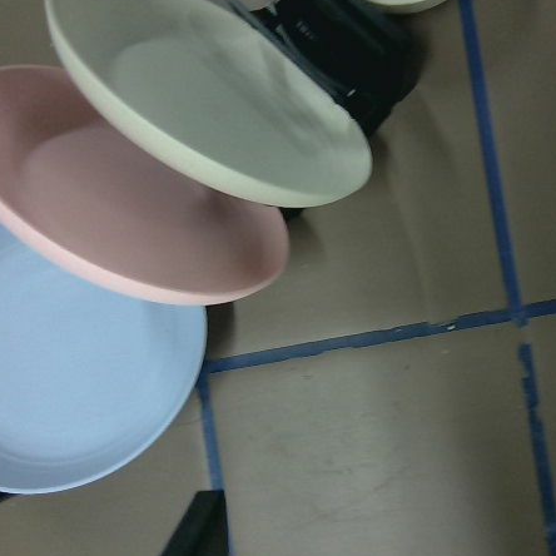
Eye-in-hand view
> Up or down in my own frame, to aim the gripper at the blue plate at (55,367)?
down
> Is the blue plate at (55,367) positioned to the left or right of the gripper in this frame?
left
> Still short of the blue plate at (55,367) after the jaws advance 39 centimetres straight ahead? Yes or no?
no
